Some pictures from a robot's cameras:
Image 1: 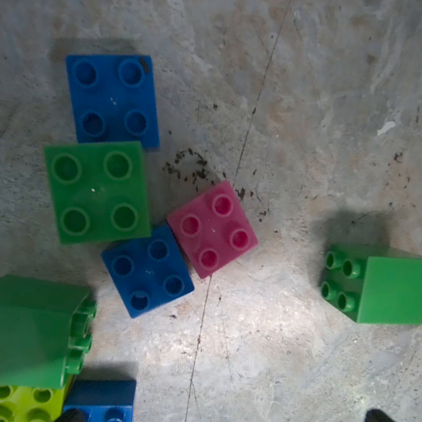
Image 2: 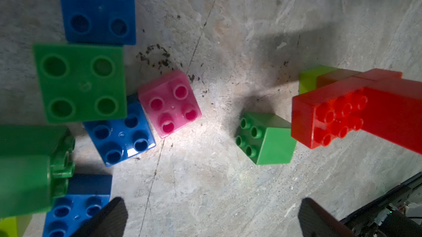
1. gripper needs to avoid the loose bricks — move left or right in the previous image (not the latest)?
right
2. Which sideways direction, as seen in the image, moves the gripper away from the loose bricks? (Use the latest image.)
right
